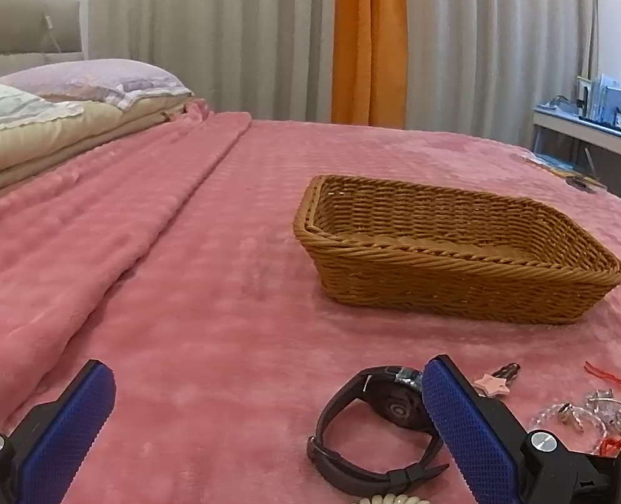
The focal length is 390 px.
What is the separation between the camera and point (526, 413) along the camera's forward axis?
194 mm

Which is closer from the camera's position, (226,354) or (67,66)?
(226,354)

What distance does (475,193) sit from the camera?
40.7 centimetres

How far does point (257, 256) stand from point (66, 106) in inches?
19.41

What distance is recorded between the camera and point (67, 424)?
0.233 feet

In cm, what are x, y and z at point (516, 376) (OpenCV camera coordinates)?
(14.3, 8.3, 22.5)

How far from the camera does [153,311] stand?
0.864ft

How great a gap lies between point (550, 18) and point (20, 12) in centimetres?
278.1

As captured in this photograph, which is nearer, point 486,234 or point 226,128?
point 486,234

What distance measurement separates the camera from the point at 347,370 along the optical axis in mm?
229

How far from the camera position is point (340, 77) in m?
1.917

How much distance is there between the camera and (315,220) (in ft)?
1.022

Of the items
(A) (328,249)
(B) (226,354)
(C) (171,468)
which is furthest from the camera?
(A) (328,249)

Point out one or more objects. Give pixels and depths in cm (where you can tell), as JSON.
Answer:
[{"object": "empty brown wicker basket", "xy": [458, 248]}, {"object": "black watch", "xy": [370, 429], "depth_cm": 18.7}]

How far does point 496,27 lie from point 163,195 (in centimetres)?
224.6

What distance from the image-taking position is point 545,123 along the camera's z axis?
1.884m

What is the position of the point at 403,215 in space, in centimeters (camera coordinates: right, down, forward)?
(10.3, -4.0, 41.4)

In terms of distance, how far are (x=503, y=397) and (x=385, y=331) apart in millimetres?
97
